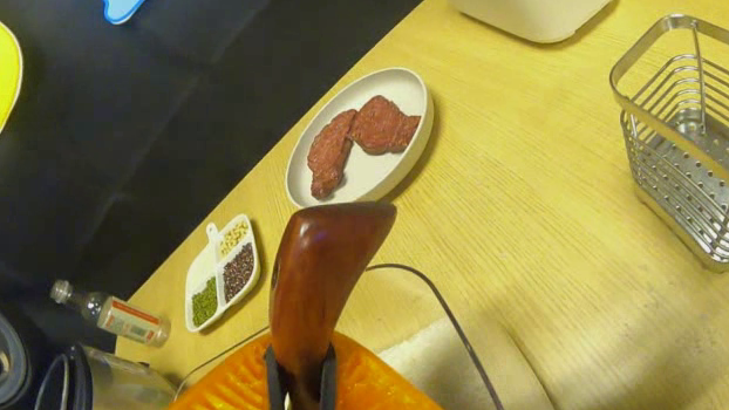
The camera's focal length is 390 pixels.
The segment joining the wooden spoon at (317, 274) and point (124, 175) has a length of 66.1 centimeters.
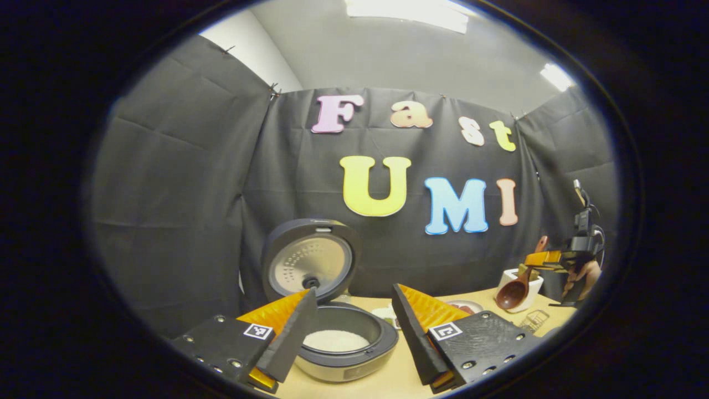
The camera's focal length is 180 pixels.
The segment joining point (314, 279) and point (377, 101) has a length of 115.5 centimeters.
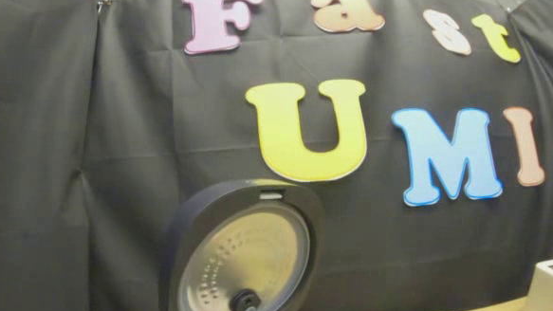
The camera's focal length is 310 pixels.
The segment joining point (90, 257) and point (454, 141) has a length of 122.5 centimeters.
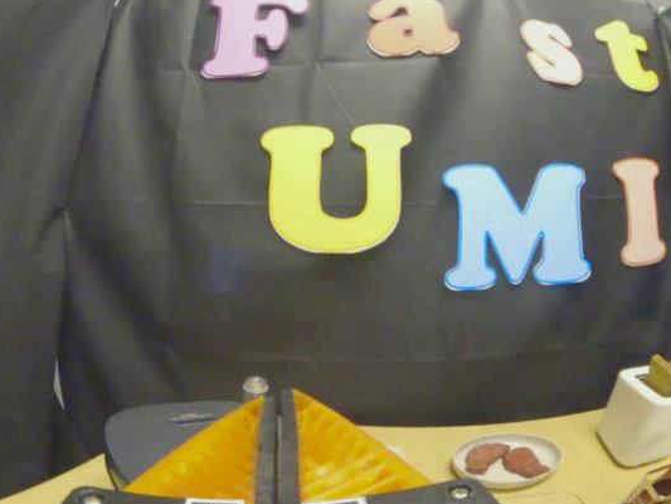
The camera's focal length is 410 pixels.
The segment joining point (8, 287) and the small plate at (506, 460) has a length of 112.8 centimeters.
